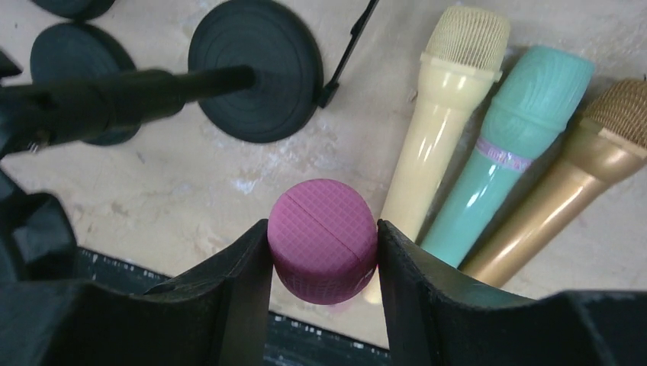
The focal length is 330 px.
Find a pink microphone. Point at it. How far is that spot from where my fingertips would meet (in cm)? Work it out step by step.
Where the fingertips would meet: at (325, 246), depth ≈ 14.8 cm
Pink microphone: at (323, 238), depth ≈ 12.2 cm
Forward = object depth - fingertip depth = 12.2 - 14.8 = -2.6 cm
Right of the fingertips ≈ 0.0 cm
Down from the fingertips ≈ -0.7 cm
Total distance = √(forward² + right² + down²) = √((-2.6)² + 0.0² + (-0.7)²) = 2.7 cm
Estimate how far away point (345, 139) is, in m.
0.268
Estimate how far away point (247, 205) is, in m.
0.316
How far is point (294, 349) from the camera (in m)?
0.368
